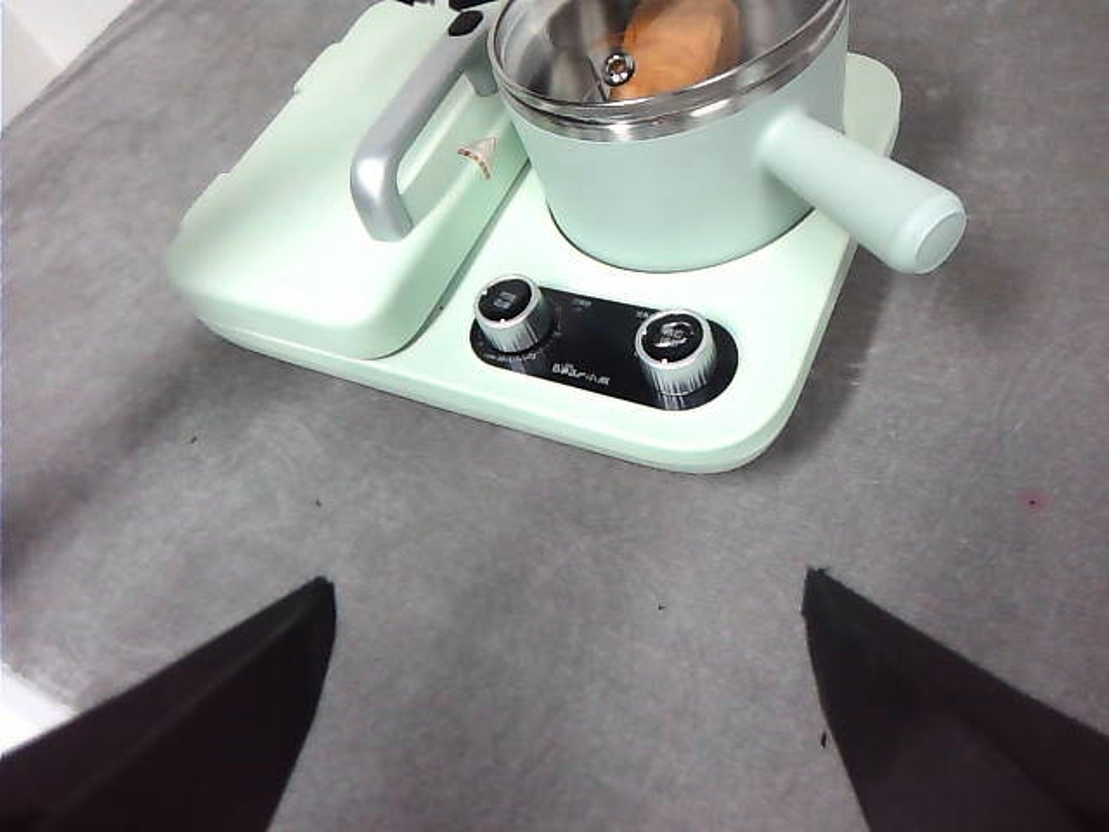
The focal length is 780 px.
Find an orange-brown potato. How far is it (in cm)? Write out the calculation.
Pixel: (683, 42)
Edges: (622, 50), (739, 50)
Size in the image = 739 − 622 = 117 px
Real size ≈ 5.1 cm
Distance = focal length × real size / size in the image = 780 × 5.1 / 117 = 34.0 cm
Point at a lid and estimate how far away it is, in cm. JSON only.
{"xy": [586, 68], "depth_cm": 35.4}
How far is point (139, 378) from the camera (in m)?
0.525
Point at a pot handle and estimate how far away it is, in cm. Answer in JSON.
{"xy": [907, 217], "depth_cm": 27.5}
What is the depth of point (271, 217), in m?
0.428
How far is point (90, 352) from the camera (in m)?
0.553
